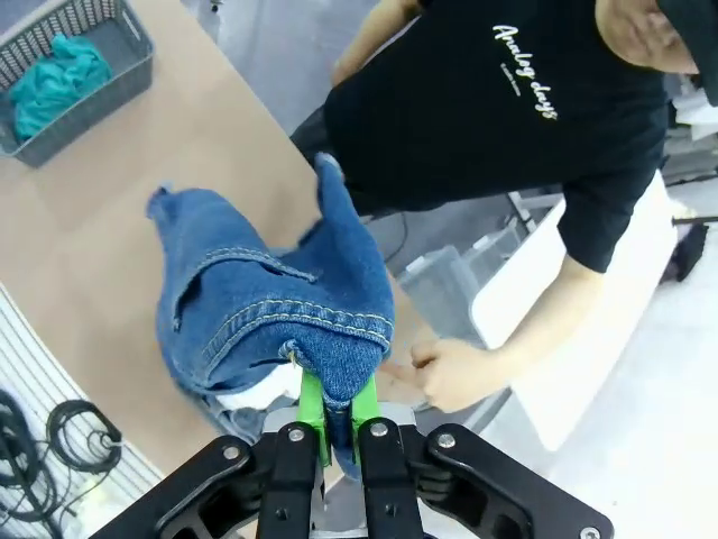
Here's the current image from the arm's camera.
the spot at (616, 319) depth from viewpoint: 1.177 metres
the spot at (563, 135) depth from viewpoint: 0.467 metres
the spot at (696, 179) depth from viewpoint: 1.914 metres
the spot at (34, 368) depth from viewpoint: 0.661 metres
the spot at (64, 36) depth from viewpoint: 0.482 metres
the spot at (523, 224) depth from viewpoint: 2.142 metres
